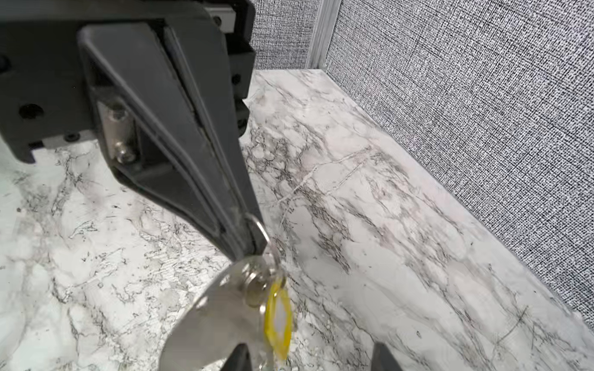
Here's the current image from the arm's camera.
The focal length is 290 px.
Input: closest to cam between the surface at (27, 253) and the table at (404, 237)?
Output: surface at (27, 253)
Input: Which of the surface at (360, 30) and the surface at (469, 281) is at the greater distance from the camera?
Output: surface at (360, 30)
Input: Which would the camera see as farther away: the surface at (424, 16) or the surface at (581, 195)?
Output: surface at (424, 16)
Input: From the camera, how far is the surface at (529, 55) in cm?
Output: 47.3
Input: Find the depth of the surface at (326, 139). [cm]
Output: 61.9
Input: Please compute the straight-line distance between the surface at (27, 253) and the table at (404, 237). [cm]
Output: 49.0
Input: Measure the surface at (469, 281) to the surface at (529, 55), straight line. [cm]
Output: 36.8
